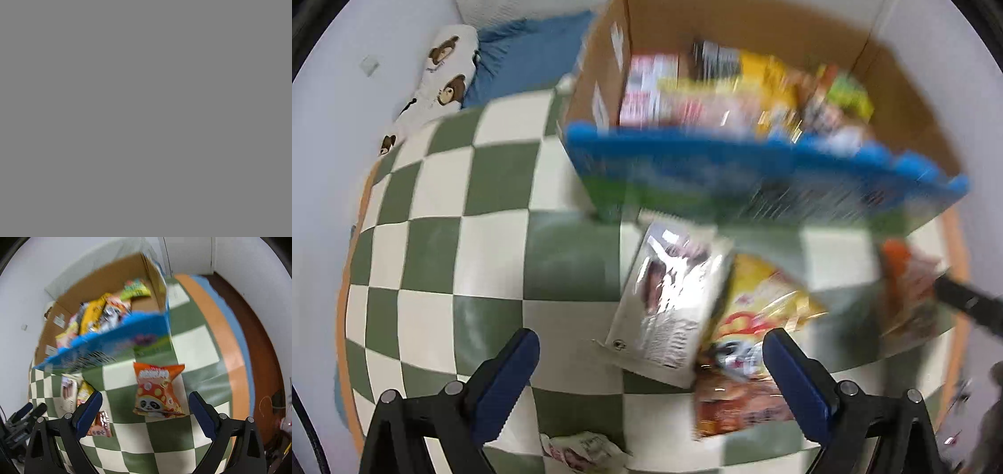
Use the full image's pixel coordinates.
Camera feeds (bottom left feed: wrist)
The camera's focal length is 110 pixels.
Camera-to-orange panda bag at (157, 390) range? Roughly is fine.
Answer: About 160 millimeters
Need depth of pixel (129, 266) from the camera. Roughly is fine.
Answer: About 241 millimeters
Depth check: which is nearer the camera, pixel (200, 313) or pixel (173, 270)?
Answer: Pixel (200, 313)
Measure the straight-line distance from pixel (129, 266) to the orange panda bag at (157, 390). Roughly is fine.
Answer: About 332 millimeters
